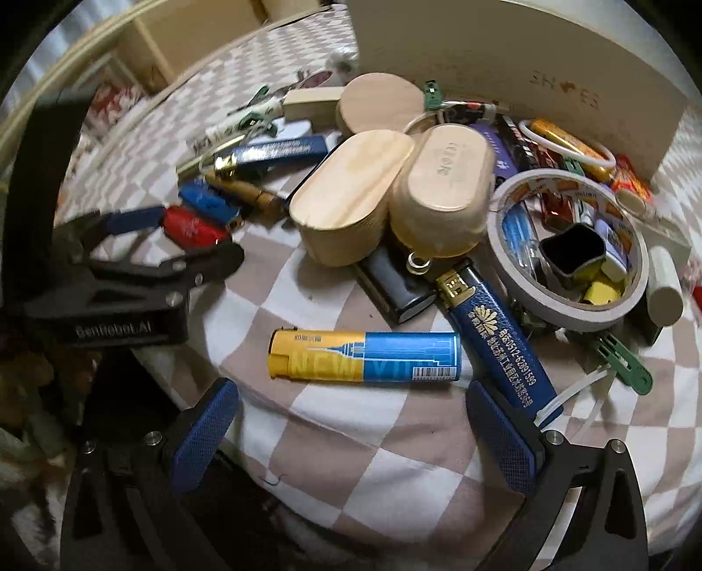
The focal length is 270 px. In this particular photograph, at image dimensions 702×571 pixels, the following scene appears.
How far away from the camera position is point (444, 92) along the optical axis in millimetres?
173

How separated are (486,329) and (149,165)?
0.368m

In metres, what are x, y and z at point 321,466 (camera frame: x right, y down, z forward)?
(-0.013, 0.068, 0.097)

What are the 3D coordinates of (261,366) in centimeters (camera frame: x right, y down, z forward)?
(-4.1, 2.9, 11.5)

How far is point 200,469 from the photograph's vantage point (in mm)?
68

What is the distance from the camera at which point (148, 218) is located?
152 mm

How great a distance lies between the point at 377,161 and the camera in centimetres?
11.7

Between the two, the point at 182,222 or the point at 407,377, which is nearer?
the point at 407,377

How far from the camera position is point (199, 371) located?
0.123m

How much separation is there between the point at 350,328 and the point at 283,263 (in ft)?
0.170

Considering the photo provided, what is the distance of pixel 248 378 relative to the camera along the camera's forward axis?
0.113 m

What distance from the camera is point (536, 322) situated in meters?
0.092

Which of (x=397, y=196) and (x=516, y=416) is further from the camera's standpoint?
(x=397, y=196)

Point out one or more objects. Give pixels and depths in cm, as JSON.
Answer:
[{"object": "red lighter", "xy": [193, 229], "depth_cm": 14.9}, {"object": "dark blue lighter", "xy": [500, 338], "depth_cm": 9.4}, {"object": "tape roll", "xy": [566, 246], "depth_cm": 8.6}]

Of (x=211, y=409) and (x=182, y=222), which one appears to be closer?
(x=211, y=409)

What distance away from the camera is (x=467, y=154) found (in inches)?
3.85

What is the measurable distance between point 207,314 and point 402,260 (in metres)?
0.103

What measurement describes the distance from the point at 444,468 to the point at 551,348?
0.067 metres
